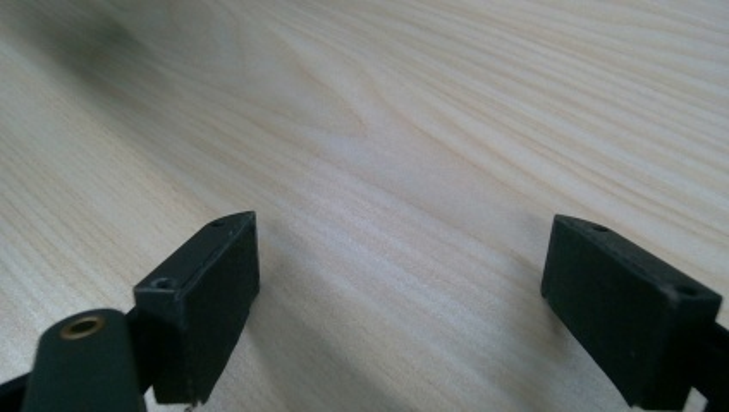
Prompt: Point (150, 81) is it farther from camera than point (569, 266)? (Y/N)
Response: Y.

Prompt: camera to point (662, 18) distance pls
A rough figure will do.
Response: 160 millimeters.

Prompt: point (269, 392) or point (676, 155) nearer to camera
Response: Point (269, 392).

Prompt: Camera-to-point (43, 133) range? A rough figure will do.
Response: 130 millimeters.

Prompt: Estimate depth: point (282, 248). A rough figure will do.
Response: 109 millimeters.

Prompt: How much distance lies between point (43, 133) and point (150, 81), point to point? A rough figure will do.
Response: 40 millimeters.

